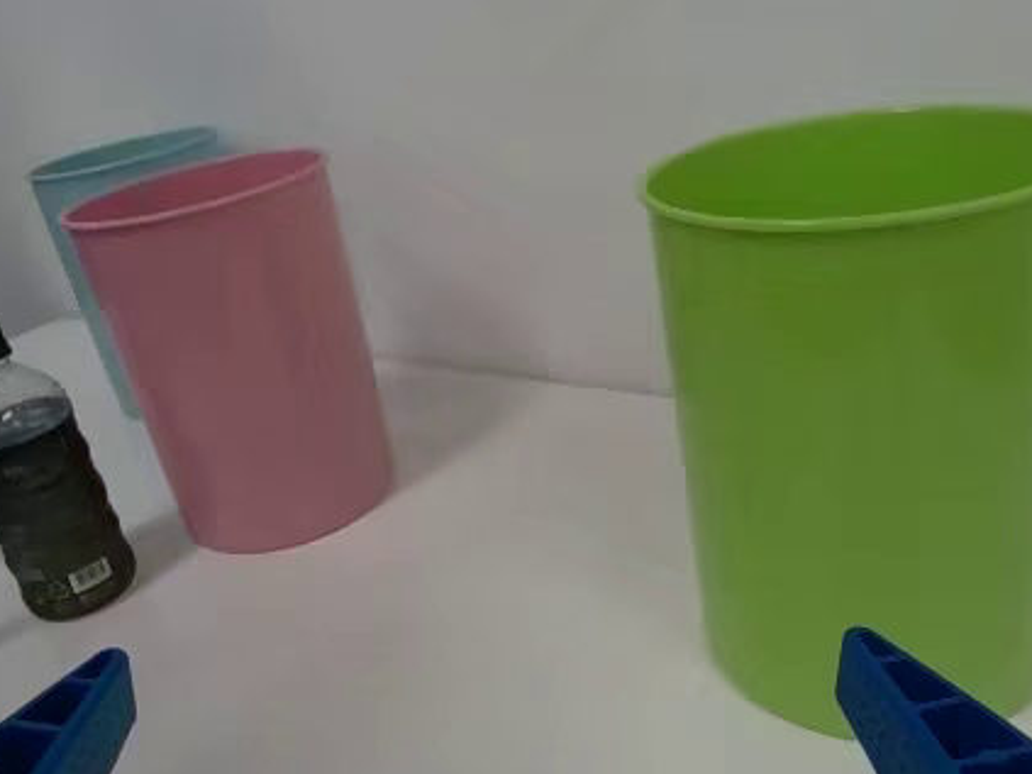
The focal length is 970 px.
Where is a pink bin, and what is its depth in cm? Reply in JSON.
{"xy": [237, 340], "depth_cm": 51.9}
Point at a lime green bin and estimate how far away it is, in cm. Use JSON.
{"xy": [881, 413], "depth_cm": 30.1}
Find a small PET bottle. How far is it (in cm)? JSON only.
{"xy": [42, 474], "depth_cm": 51.2}
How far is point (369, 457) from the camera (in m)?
0.599
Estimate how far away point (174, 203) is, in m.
0.625
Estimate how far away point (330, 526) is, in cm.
58.2
